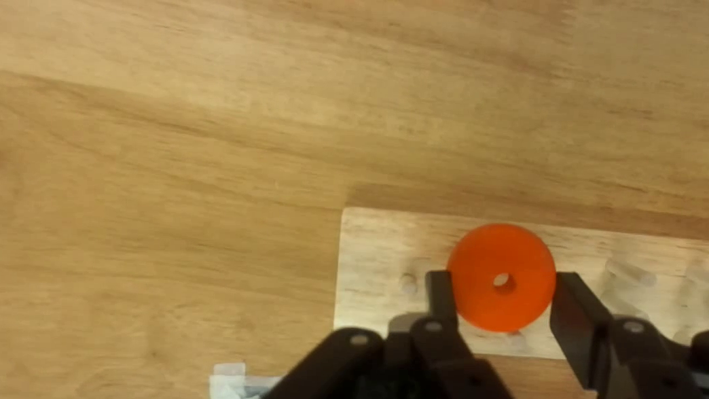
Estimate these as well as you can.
Query: Can I get the width of the orange disc in millimetres? Number only.
Result: 36
Query: Can you see whether the orange disc or the pegs is farther from the camera?
Result: pegs
Query: Please tell me the depth of the wooden rack as seen from the camera. Report lengths in millimetres. Number only.
Result: 187
